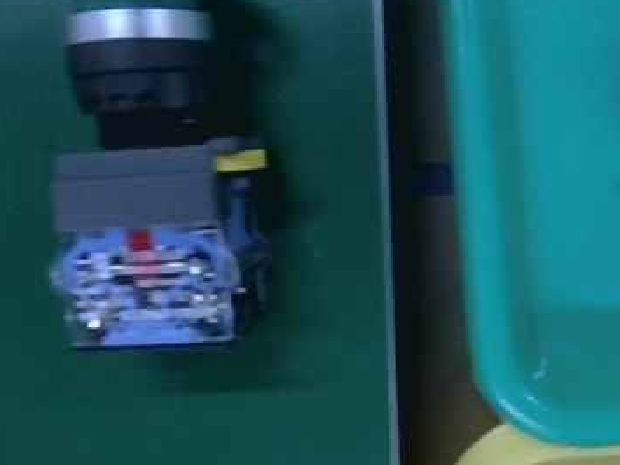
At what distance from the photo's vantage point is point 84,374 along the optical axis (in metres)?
0.19

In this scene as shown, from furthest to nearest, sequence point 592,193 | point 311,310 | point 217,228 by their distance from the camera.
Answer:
1. point 592,193
2. point 311,310
3. point 217,228

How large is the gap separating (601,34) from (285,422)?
0.14 metres

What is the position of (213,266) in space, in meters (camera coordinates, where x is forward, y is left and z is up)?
(0.162, 0.019, -0.007)

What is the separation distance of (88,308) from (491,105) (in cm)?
11.8

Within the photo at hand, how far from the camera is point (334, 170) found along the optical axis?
0.592 feet

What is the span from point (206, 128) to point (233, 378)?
2.25 inches

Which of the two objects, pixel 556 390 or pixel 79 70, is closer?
pixel 79 70

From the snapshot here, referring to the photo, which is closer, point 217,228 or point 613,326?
point 217,228

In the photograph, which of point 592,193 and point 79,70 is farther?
point 592,193

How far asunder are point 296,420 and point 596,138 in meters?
0.12

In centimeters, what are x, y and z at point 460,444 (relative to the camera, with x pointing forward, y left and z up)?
(24.4, -4.6, -6.5)

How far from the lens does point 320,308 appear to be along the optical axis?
0.601 feet

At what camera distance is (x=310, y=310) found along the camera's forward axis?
18.4 centimetres

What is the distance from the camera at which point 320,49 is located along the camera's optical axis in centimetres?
17.9

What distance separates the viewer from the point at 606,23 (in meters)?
0.23

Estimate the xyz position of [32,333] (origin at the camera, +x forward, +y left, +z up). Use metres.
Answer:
(0.192, 0.063, -0.023)

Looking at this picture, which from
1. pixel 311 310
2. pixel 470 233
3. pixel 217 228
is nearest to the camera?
pixel 217 228

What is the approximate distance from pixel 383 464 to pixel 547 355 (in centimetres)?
7.3

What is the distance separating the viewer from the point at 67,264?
165 millimetres

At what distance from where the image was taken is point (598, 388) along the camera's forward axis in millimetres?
222

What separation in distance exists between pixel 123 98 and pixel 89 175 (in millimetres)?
17

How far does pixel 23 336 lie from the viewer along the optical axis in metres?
0.19
